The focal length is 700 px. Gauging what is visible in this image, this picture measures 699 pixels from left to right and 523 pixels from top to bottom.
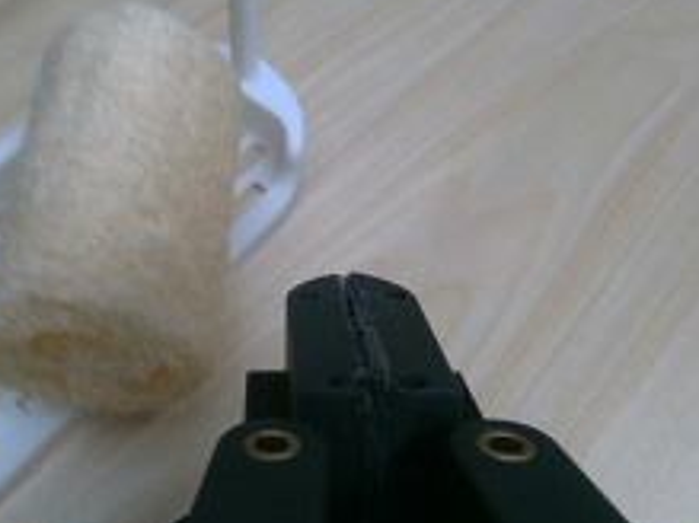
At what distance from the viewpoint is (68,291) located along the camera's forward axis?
0.122 m

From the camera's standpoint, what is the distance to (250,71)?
0.192 meters

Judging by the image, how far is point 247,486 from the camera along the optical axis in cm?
6.4

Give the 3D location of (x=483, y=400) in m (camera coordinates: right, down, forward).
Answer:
(0.033, 0.034, 0.173)

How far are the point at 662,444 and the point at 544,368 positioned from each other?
0.033 meters

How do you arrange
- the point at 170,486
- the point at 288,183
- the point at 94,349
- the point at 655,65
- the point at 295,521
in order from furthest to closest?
the point at 655,65 → the point at 288,183 → the point at 170,486 → the point at 94,349 → the point at 295,521

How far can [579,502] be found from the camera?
0.065 m

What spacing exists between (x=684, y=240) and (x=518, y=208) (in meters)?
0.048

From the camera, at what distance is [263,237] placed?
7.33 inches

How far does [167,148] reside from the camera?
14.2 cm

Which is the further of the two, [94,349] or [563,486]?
[94,349]

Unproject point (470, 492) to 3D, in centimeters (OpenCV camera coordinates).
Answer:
(1.2, 2.2, 6.8)

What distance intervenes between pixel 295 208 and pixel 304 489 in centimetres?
13.6

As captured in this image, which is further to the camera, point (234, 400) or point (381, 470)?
point (234, 400)

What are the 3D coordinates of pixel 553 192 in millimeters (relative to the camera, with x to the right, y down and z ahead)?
(59, -20, 209)

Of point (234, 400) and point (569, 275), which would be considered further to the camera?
point (569, 275)

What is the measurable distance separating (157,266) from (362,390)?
66mm

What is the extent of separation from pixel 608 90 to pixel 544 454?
18.7 cm

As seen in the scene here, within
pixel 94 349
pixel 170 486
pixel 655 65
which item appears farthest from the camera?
pixel 655 65

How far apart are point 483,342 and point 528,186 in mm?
54

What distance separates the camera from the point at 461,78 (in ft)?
0.744

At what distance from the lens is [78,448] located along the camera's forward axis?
0.154 metres

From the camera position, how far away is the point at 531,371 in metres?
0.179
